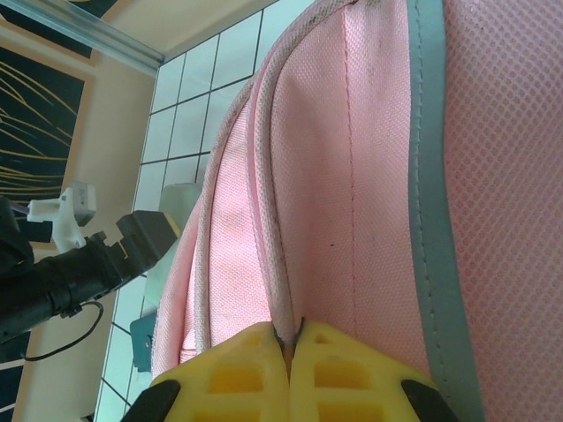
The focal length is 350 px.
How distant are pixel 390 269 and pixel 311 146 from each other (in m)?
0.045

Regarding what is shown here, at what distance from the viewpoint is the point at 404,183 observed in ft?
0.334

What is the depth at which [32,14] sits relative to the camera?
57.7cm

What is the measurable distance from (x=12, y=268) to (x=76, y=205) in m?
0.098

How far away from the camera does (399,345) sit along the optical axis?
9.4 cm

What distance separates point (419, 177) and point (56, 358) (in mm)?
731

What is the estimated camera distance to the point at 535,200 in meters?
0.092

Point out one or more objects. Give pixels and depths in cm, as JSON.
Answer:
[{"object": "smooth pale strip", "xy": [431, 220], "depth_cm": 9.3}, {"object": "student bag", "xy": [378, 177], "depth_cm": 10.8}]

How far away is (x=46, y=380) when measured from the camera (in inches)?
23.78

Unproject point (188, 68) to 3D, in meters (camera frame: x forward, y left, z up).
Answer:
(0.601, 0.160, 0.246)

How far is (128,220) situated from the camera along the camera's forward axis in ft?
1.213

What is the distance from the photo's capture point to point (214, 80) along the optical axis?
537mm

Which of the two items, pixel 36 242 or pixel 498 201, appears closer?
pixel 498 201

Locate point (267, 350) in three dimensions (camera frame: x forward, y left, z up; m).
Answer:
(0.074, 0.003, -0.030)

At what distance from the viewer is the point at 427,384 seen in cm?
6.0

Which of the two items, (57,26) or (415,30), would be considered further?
(57,26)

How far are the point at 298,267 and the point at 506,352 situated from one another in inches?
2.25
